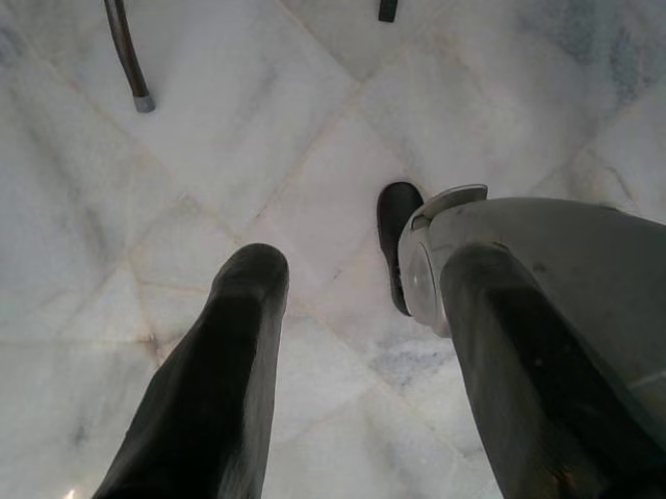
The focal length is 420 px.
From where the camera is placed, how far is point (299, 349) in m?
0.620

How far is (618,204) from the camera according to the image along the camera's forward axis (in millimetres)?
575

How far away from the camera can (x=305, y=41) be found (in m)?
0.554

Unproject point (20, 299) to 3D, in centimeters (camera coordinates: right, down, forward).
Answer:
(-47.3, 7.4, 62.6)

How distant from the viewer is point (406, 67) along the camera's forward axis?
0.555 metres

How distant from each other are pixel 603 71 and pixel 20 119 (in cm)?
79.8

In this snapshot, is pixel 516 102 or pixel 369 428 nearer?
pixel 516 102

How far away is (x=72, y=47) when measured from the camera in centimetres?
56.0

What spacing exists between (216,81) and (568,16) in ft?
1.546

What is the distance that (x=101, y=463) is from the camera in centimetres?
66.1

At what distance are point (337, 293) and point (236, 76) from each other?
0.330m

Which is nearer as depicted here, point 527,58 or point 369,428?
point 527,58

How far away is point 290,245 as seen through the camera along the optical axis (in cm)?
59.7

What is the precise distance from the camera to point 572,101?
55.6 cm

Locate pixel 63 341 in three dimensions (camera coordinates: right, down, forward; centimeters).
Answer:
(-41.2, 13.8, 63.4)

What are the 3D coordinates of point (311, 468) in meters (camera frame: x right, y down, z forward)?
(-0.034, 0.338, 0.646)

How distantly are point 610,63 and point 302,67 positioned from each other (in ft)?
1.337

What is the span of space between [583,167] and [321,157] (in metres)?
0.360

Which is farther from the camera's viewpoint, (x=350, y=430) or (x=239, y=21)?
(x=350, y=430)

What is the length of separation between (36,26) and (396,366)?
2.245 ft

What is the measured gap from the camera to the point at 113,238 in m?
0.605
